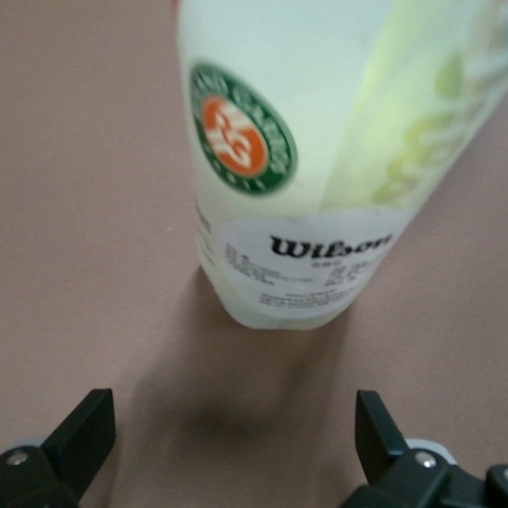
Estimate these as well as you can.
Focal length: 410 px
**Say whether the arm needs to shift left or right to align with the can located at (289,159).**
right

**How far is the can located at (289,159) from me, looking through this camera?**
83 millimeters

